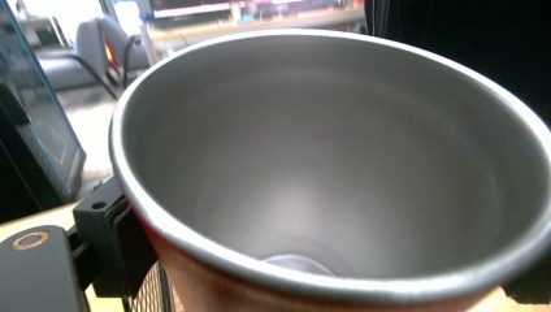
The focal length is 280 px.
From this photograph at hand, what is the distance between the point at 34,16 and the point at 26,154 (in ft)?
7.781

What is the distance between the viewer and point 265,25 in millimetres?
1567

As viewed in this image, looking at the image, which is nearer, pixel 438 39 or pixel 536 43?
pixel 536 43

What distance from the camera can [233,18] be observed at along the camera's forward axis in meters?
1.682

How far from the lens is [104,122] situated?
237.9 cm

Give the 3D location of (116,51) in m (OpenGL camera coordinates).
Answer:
(-1.726, 1.136, -3.033)

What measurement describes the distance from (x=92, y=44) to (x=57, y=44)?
0.432 meters

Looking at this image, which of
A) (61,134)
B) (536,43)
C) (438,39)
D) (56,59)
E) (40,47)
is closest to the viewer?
(536,43)

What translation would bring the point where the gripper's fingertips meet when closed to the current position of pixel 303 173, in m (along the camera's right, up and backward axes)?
(0.004, -0.006, -0.026)

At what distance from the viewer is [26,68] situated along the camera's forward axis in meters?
1.353

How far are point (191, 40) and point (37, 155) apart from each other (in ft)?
2.928

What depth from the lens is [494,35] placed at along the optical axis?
99.4 cm

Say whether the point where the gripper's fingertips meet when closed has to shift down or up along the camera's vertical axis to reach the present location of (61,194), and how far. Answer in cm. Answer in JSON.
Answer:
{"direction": "down", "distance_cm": 17.4}

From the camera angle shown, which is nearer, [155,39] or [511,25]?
[511,25]

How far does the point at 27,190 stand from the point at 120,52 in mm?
2422

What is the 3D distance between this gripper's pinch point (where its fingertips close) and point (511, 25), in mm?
1211

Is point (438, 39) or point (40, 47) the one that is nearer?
point (438, 39)

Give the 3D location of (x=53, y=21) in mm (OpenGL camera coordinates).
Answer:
(-2157, 1311, -2722)

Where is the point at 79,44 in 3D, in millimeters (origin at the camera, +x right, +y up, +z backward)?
(-1847, 1051, -2638)

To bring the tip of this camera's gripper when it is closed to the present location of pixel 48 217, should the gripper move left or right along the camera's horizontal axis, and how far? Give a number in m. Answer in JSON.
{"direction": "left", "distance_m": 0.361}

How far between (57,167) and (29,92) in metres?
0.364

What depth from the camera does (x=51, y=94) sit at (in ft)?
5.038

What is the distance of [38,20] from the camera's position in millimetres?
2662

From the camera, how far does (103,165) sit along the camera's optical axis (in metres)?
1.786

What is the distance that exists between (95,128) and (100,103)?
0.639 m

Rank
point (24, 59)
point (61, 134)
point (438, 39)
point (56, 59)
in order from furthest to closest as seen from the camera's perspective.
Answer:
point (56, 59)
point (61, 134)
point (24, 59)
point (438, 39)

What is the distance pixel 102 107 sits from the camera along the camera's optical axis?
268.7cm
